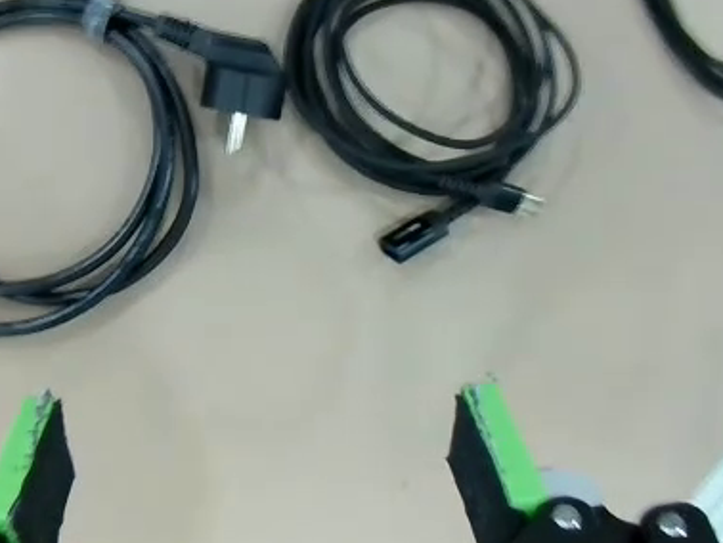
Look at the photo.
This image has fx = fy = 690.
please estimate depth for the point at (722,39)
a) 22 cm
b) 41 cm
b
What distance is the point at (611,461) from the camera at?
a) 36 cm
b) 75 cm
a
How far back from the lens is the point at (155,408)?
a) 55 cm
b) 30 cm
b
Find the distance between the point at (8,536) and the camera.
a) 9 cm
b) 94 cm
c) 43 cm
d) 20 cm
a
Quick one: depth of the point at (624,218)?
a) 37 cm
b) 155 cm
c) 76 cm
a
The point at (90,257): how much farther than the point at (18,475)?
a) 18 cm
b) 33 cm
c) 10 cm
a
